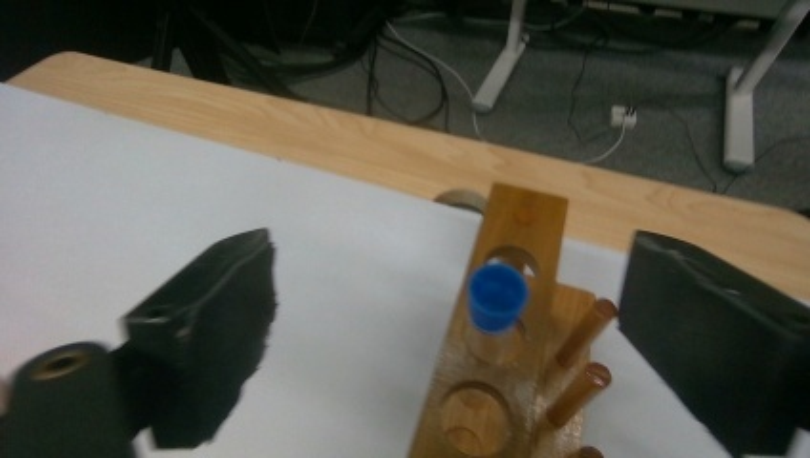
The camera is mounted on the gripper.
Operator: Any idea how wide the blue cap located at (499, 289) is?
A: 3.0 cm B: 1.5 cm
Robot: B
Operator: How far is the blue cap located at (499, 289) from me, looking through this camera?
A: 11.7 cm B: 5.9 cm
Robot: A
